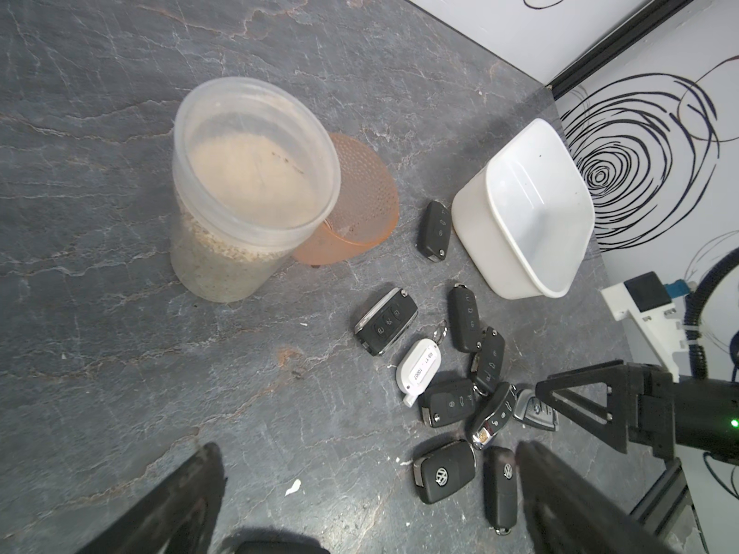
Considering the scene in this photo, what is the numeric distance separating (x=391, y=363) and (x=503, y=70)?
0.556 m

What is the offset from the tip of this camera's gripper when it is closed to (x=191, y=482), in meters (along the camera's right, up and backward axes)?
(-0.045, 0.003, 0.017)

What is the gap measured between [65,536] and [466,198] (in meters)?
0.383

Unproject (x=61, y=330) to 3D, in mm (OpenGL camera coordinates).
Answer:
(-168, -27, -168)

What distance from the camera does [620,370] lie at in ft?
0.871

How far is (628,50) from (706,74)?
14.3 centimetres

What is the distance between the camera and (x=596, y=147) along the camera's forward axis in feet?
2.161

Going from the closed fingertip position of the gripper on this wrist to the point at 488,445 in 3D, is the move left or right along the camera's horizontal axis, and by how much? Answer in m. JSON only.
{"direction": "right", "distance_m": 0.115}

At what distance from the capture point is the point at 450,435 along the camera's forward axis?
0.293m

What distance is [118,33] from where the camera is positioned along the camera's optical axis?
222mm

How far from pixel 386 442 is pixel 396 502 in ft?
0.140

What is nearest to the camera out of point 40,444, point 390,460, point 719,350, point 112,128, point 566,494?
point 566,494

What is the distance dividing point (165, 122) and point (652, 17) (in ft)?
2.670

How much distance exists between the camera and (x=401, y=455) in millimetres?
260

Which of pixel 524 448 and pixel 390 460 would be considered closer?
pixel 524 448

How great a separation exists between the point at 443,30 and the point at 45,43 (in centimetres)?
47.8

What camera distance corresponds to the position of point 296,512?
207 mm

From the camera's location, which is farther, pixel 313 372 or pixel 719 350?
pixel 719 350

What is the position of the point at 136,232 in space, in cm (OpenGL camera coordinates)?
(-14.9, 2.6, -19.8)

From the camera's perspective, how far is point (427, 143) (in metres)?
0.387

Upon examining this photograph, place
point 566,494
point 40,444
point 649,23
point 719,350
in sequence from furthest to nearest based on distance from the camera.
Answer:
point 649,23 > point 719,350 > point 40,444 > point 566,494

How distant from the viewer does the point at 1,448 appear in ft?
0.480

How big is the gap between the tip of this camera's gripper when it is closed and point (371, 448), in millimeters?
171

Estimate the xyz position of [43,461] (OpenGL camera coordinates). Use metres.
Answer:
(-0.162, -0.086, -0.152)

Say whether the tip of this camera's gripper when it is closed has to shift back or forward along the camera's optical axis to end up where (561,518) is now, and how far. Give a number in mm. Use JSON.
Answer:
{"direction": "back", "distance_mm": 21}

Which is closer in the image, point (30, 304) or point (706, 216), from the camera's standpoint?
point (30, 304)

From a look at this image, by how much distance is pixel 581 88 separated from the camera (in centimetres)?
68.0
